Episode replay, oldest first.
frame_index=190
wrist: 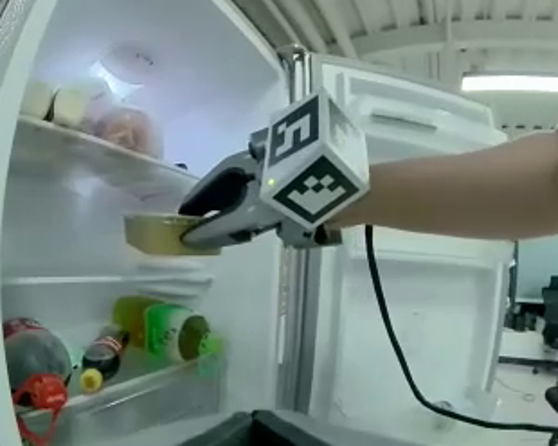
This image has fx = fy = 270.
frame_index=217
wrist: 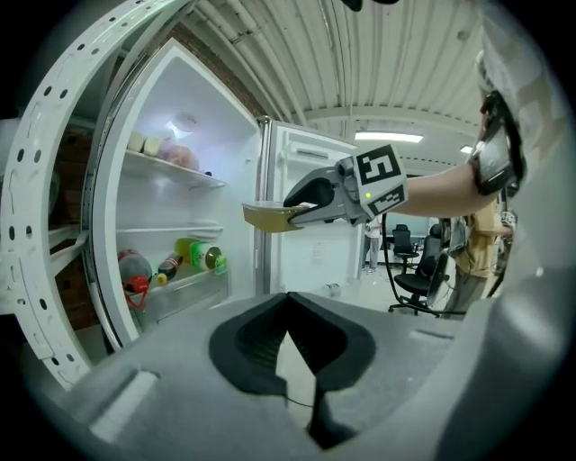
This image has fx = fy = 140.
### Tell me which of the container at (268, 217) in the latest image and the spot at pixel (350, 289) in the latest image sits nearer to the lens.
The container at (268, 217) in the latest image.

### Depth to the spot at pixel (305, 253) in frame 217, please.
54.8 centimetres.

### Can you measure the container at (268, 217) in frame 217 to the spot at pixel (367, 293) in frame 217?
224.5 centimetres.

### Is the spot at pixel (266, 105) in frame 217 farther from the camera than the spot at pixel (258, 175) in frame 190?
Yes.

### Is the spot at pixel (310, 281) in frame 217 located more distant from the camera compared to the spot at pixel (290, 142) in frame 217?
Yes.

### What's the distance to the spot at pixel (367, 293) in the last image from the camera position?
180.1 centimetres.

